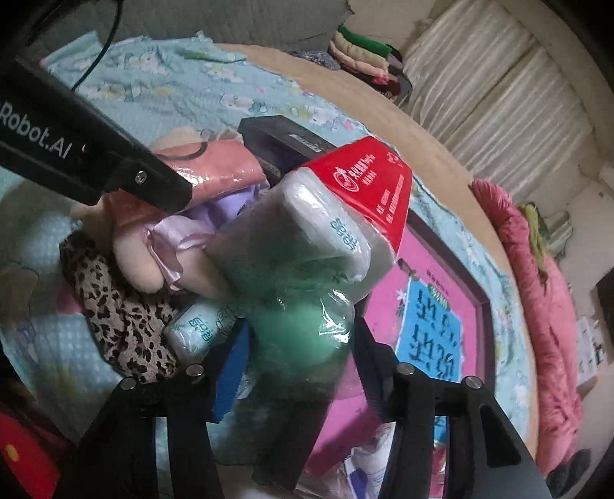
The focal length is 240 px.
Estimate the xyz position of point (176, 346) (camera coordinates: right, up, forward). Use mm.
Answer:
(-64, -42, 104)

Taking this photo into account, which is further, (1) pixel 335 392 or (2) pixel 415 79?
(2) pixel 415 79

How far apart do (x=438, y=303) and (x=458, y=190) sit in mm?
707

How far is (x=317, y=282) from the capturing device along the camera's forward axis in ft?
0.34

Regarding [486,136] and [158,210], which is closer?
[158,210]

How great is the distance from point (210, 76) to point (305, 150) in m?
0.36

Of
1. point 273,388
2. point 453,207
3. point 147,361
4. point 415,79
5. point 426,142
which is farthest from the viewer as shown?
point 415,79

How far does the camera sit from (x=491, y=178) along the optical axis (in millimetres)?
2050

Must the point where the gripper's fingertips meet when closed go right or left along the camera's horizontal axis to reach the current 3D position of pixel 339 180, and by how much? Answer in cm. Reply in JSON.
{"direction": "right", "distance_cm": 1.8}

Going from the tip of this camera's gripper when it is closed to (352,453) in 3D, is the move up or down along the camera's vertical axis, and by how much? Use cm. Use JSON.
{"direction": "down", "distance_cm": 6.2}

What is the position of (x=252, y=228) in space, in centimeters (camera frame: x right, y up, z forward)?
(-2.0, 1.4, 9.3)

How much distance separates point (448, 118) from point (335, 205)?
2859 mm

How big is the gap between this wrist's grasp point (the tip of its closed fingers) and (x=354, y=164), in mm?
109

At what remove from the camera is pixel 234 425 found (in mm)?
106

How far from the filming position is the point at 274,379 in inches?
4.36

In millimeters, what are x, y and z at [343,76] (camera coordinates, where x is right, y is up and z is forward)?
(224, 1016, 988)

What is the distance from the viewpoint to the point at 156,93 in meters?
0.23

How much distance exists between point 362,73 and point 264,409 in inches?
76.98

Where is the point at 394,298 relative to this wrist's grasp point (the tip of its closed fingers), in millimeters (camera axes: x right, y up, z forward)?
(86, 2, 83)

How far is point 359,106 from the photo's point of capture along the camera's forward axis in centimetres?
63.3

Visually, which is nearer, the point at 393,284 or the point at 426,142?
the point at 393,284

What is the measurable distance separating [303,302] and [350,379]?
43 mm

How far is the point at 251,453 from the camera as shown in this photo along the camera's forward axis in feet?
0.32

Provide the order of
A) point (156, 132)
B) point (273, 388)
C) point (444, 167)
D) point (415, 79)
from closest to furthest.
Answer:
point (273, 388)
point (156, 132)
point (444, 167)
point (415, 79)

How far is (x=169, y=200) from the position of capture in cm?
9.4

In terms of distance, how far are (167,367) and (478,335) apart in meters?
0.37

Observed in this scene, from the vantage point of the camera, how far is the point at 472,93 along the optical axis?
1535 millimetres
